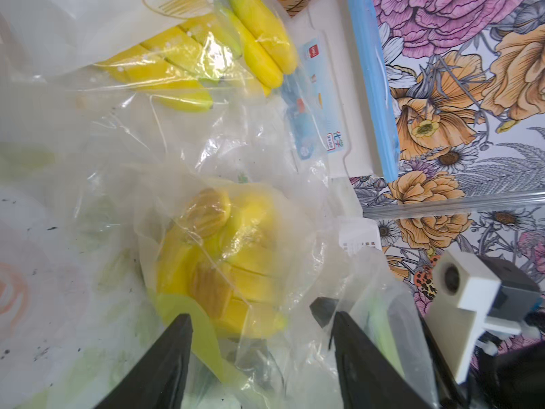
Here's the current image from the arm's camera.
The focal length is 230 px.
[request] Depth to the point at 21,79, please.
[reply] About 5.8 inches
[request] At what distance from the camera does the point at 102,282 appear?
[reply] About 6.9 inches
[request] depth from camera for the point at 437,248
[reply] About 33.0 inches
